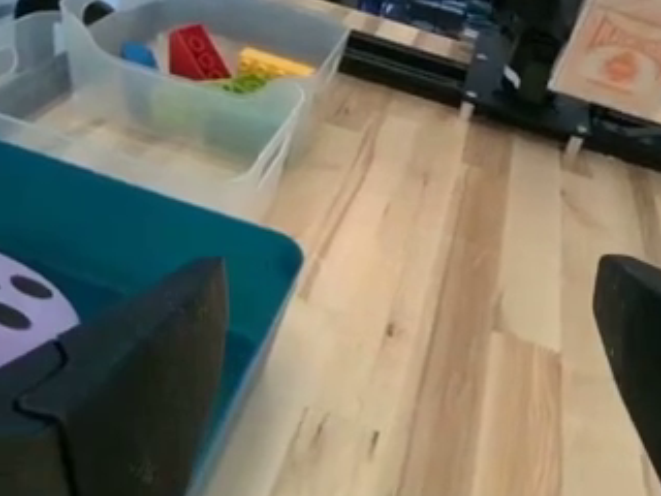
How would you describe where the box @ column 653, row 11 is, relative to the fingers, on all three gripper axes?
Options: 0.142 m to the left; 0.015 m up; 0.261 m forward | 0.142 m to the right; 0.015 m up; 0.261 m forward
0.142 m to the right; 0.015 m up; 0.261 m forward
